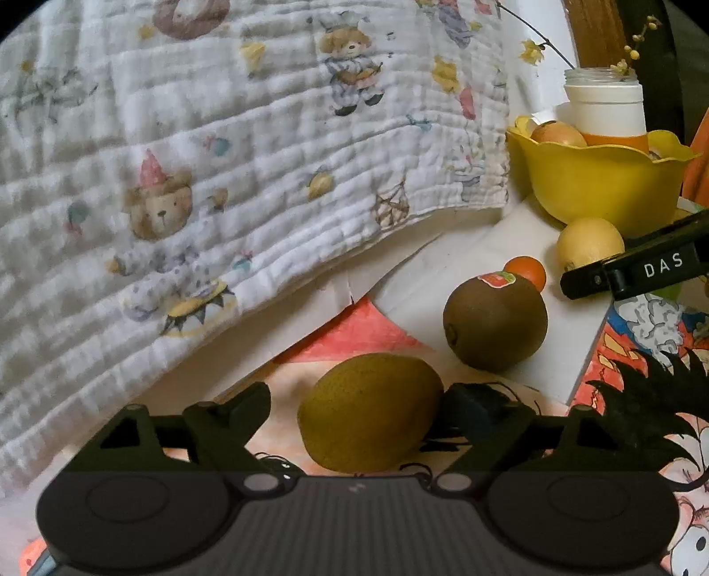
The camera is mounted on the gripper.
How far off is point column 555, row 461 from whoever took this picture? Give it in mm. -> It's about 58 mm away.
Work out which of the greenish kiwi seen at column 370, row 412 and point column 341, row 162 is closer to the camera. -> The greenish kiwi seen at column 370, row 412 is closer to the camera.
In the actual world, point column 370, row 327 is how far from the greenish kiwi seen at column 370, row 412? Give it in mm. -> 99 mm or so.
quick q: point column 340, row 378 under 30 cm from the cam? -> Yep.
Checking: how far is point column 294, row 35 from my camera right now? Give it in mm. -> Looks like 118 mm.
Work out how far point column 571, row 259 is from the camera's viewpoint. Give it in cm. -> It's 19.3 cm away.
